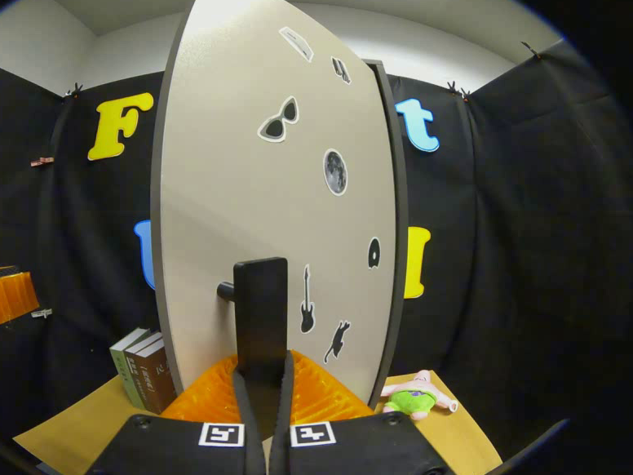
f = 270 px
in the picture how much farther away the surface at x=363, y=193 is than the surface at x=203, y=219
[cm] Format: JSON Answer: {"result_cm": 15.4}
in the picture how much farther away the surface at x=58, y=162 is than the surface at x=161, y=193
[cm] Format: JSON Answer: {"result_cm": 48.2}
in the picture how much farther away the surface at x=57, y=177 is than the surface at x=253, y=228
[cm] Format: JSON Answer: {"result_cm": 43.3}
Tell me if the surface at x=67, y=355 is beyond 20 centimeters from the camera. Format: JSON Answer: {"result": true}
